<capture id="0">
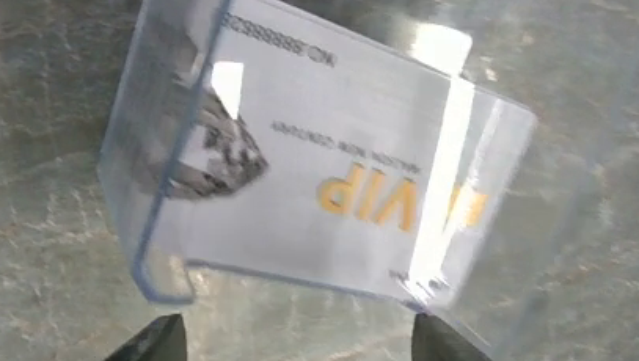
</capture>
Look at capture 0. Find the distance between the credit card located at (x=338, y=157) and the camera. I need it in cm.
14.8 cm
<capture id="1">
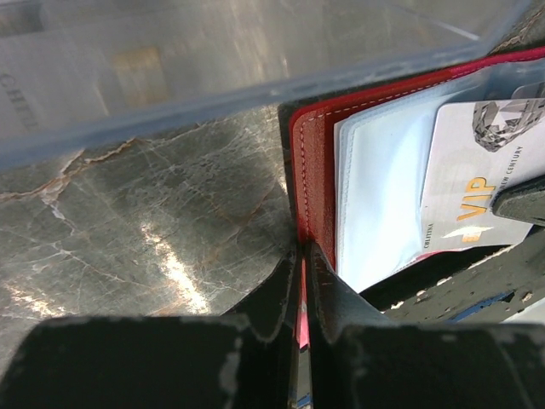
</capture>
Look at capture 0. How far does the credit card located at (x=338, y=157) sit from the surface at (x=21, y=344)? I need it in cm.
10.3 cm
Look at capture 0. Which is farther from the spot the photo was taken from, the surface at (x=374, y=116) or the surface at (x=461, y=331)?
The surface at (x=461, y=331)
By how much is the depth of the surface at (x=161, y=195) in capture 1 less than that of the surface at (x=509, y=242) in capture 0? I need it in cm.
12.5 cm
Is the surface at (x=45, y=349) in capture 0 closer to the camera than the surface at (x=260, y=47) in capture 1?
No
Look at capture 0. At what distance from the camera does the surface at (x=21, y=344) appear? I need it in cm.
17.9 cm
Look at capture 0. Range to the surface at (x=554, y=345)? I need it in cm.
26.6 cm
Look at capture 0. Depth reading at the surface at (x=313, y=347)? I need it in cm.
21.9 cm
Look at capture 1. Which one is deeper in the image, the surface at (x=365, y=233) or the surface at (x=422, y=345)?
The surface at (x=365, y=233)
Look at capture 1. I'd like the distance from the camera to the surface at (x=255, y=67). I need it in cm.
9.9 cm
